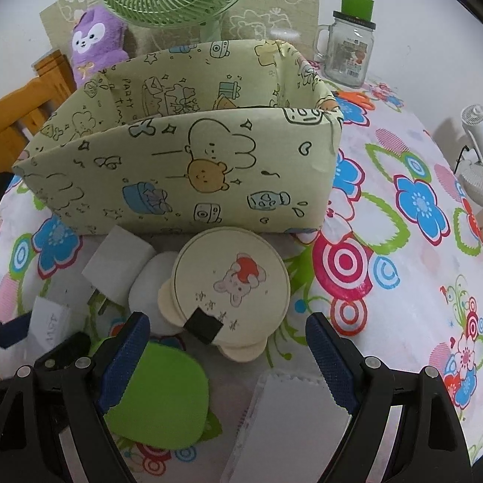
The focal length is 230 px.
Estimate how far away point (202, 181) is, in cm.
11.2
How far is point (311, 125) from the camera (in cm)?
7.7
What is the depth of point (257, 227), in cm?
15.2
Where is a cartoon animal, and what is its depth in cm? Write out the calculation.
Location: (244, 275)
Opposite edges: (228, 293), (255, 262)
Apparent size = sqrt((255 - 228)^2 + (293 - 262)^2) = 41 px
Actual size ≈ 2.6 cm
Distance from the camera = focal length * actual size / apparent size = 230 * 2.6 / 41 = 14.6 cm
